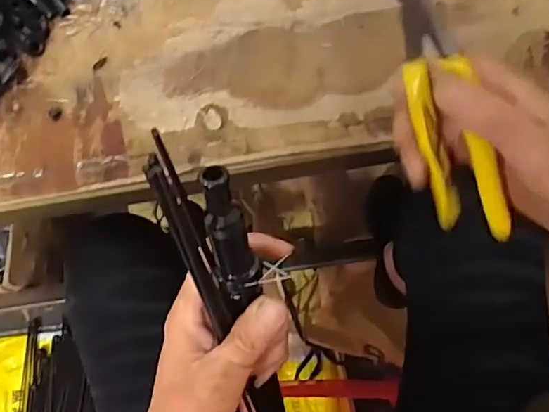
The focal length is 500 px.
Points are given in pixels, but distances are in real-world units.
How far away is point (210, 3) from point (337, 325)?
0.74 metres

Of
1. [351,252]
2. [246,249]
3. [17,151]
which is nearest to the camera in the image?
[246,249]

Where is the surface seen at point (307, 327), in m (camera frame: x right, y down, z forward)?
(0.065, 0.253, 1.032)

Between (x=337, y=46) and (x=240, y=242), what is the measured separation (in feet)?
0.78

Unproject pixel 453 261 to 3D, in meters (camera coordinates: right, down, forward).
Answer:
(0.150, 0.048, 0.434)

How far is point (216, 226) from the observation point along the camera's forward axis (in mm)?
222

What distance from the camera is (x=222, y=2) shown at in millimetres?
425

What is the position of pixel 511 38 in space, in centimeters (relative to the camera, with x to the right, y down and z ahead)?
(18.1, -12.8, 40.4)

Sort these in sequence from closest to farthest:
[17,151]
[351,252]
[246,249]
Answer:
[246,249] < [17,151] < [351,252]

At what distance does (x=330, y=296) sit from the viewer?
99.1 cm

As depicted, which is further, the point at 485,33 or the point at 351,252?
the point at 351,252

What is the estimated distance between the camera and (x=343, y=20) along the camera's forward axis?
41.5cm

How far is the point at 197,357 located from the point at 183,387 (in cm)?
1.7

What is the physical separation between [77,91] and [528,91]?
0.33 meters

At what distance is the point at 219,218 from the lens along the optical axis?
22.1 centimetres

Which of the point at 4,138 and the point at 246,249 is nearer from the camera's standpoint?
the point at 246,249

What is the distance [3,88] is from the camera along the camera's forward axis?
1.335 ft

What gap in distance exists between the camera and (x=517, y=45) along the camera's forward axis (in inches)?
15.83

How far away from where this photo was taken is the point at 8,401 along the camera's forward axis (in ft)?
3.32

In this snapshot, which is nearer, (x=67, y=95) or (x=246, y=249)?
(x=246, y=249)

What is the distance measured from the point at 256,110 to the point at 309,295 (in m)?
0.65

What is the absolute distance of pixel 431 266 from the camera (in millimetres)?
451
